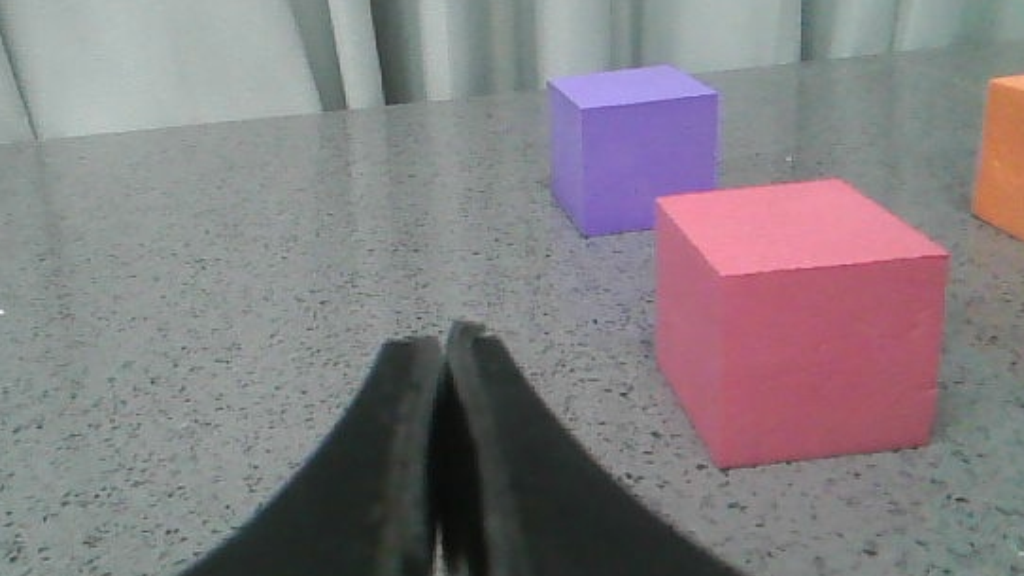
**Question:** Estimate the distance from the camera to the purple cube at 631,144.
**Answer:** 398 mm.

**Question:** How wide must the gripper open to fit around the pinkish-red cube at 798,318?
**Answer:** 83 mm.

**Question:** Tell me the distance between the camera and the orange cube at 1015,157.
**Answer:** 369 mm.

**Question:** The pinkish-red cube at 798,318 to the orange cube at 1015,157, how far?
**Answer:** 190 mm.

